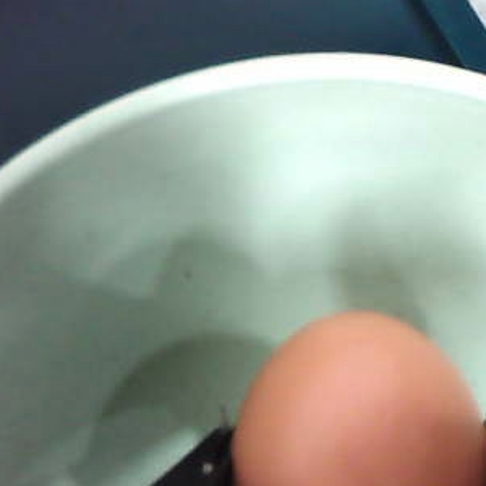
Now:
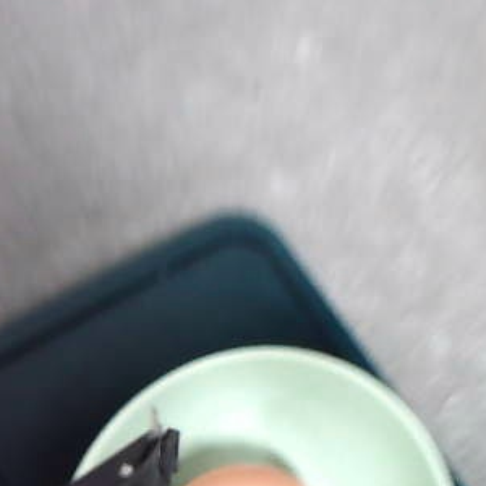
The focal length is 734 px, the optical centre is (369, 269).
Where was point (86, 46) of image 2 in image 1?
out of view
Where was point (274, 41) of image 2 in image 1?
out of view
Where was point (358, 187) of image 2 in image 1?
out of view
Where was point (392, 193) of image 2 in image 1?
out of view
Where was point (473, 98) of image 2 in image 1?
out of view
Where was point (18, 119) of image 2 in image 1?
out of view
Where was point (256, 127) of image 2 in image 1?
out of view
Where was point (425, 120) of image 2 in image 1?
out of view
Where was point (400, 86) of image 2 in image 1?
out of view
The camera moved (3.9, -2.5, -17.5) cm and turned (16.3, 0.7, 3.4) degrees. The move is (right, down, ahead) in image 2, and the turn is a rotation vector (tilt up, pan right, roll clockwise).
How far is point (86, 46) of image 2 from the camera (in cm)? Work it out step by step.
In image 1: out of view, so can't triangulate
Estimated depth ≈ 39.0 cm
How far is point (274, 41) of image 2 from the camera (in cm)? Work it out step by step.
In image 1: out of view, so can't triangulate
Estimated depth ≈ 41.8 cm
